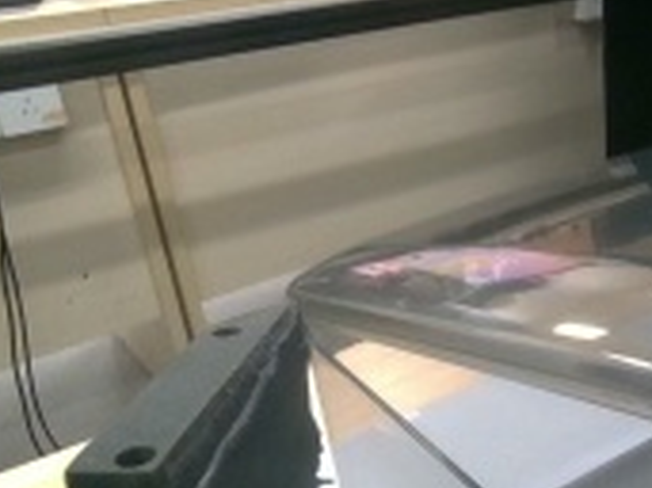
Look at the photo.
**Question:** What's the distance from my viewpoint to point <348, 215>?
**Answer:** Its depth is about 158 centimeters.

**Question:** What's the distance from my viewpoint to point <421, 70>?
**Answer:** Its depth is about 154 centimeters.

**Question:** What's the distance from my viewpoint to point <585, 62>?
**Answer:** Its depth is about 170 centimeters.

